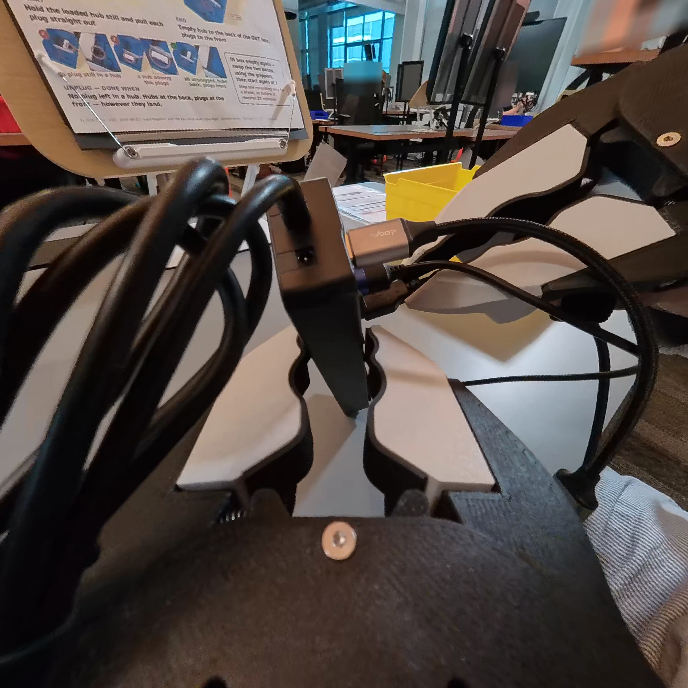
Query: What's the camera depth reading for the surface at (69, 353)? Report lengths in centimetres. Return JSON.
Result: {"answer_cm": 27}
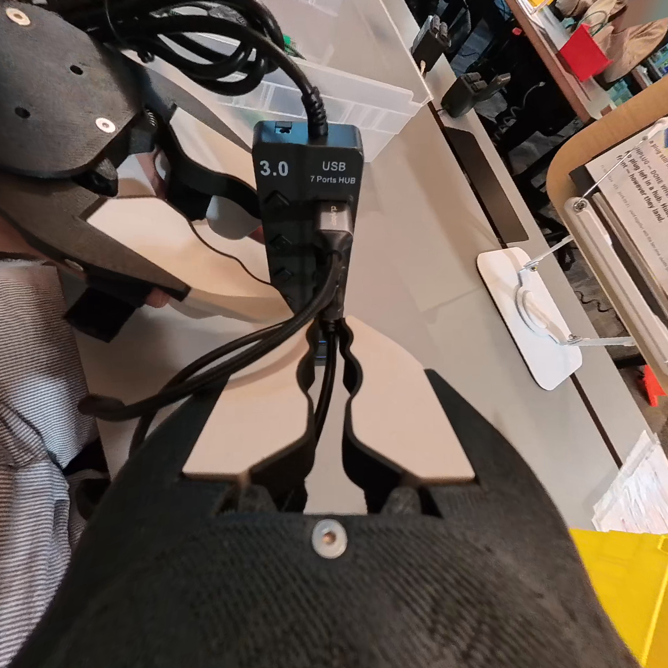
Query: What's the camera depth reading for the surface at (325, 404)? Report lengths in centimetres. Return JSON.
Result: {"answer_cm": 14}
